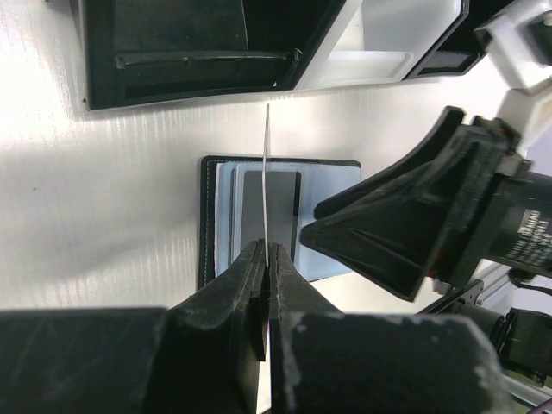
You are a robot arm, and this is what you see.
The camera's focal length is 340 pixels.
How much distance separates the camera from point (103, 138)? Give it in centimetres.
17.7 centimetres

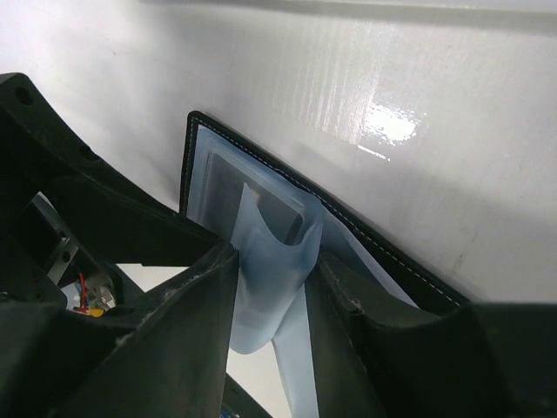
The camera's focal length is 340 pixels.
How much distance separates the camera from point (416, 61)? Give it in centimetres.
10.5 centimetres

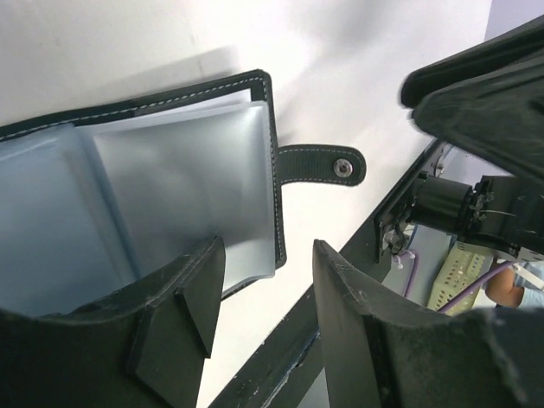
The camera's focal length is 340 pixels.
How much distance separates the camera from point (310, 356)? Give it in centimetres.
32.0 centimetres

